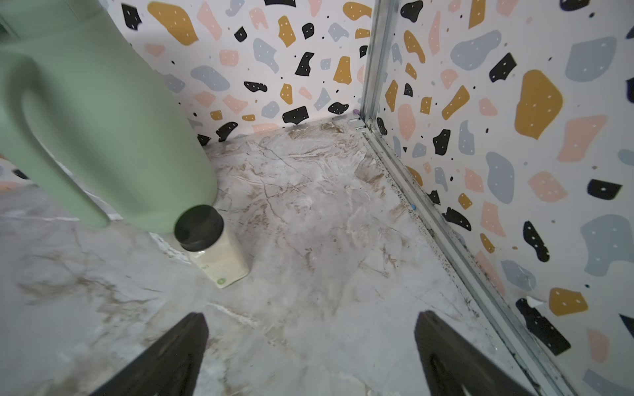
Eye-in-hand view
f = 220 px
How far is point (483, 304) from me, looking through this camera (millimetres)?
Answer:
279 mm.
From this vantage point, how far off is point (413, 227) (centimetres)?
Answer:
32.6 cm.
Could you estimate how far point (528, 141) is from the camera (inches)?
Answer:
9.4 in.
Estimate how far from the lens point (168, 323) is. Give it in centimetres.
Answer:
26.1 cm.
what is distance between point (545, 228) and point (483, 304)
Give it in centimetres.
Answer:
10.7 cm.
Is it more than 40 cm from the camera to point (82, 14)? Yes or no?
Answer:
No.
